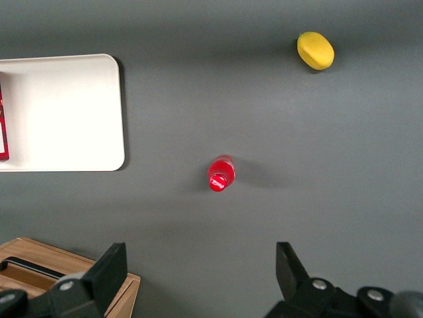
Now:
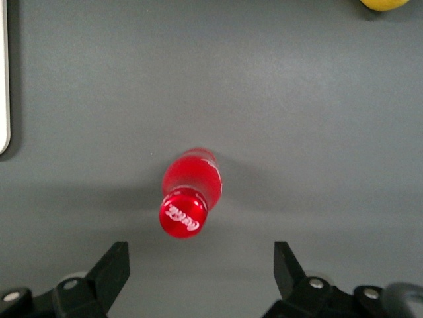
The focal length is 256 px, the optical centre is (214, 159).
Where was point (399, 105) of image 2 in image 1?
[339, 119]
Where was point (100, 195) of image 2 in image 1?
[172, 185]
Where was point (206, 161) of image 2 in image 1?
[226, 162]
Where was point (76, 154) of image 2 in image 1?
[158, 163]
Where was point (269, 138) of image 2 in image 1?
[263, 146]
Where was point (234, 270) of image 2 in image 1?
[250, 223]
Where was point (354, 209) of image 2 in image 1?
[318, 183]
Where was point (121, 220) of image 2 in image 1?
[184, 198]
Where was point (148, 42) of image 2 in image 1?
[191, 100]
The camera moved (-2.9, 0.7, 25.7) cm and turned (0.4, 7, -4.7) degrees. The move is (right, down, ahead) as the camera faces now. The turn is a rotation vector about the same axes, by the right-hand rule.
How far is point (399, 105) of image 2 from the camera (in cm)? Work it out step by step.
In image 1: (339, 119)
Lens distortion: small
Without the rotation = (339, 119) rotated by (-0.4, -7, 4.7) degrees = (305, 131)
Shift in x = 305 - 399 = -94 px
Pixels from centre = 305 - 214 = 91 px
Depth = (focal length * move right - pixels from centre * move ahead) / shift = (256 * (-2.9) - 91 * 25.7) / (-94) = (-742.4 - 2338.7) / (-94) = -3081.1 / (-94) = 32.8 cm
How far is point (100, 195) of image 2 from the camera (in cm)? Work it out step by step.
In image 1: (172, 185)
Lens distortion: small
Without the rotation = (172, 185) rotated by (-0.4, -7, 4.7) degrees = (137, 183)
Shift in x = 137 - 100 = 37 px
Pixels from centre = 137 - 214 = -77 px
Depth = (focal length * move right - pixels from centre * move ahead) / shift = (256 * (-2.9) - (-77) * 25.7) / 37 = (-742.4 - (-1978.9)) / 37 = 1236.5 / 37 = 33.4 cm
